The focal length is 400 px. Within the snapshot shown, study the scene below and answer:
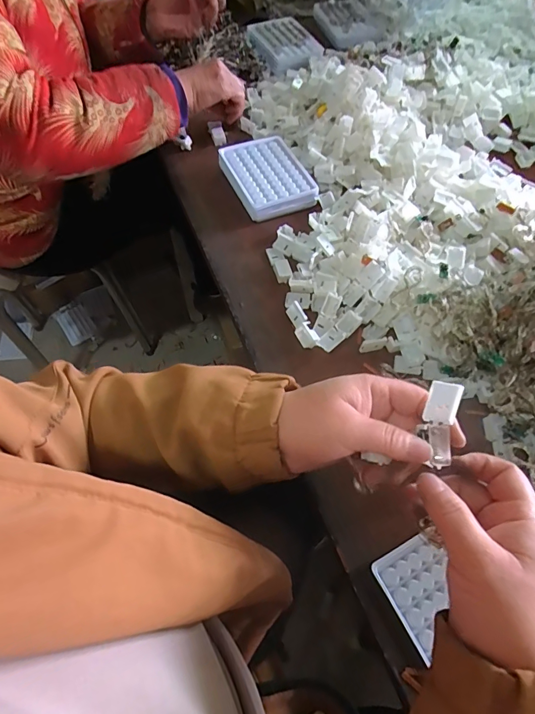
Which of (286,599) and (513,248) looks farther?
(513,248)

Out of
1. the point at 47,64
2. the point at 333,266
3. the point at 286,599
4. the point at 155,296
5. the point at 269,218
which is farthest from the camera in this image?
the point at 155,296

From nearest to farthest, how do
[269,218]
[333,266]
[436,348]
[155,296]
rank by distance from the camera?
[436,348] < [333,266] < [269,218] < [155,296]

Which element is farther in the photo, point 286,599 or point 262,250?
point 262,250

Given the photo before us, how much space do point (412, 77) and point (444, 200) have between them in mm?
269

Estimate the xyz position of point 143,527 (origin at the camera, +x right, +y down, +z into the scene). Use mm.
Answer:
(-65, 90, 209)

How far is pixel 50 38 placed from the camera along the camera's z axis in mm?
567

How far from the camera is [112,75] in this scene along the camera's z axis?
19.59 inches

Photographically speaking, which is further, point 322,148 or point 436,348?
point 322,148

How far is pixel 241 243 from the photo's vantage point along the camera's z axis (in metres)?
0.511

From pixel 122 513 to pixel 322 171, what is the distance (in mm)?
513

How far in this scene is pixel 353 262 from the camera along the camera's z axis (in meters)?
0.461

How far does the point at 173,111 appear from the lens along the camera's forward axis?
53.1 centimetres

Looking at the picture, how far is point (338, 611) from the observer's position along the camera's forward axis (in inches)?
35.91

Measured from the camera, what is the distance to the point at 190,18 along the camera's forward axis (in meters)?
0.671

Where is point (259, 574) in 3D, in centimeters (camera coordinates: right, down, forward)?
(-0.5, 14.0, 25.7)

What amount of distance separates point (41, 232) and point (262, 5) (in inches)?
26.58

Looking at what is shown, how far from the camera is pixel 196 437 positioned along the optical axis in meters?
0.273

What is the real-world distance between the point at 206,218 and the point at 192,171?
7.1 cm

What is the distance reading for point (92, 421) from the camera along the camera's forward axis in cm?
30.5

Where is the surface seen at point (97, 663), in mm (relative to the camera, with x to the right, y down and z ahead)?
(-79, 143, 186)

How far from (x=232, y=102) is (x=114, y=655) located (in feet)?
2.134

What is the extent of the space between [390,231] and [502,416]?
25.0 centimetres
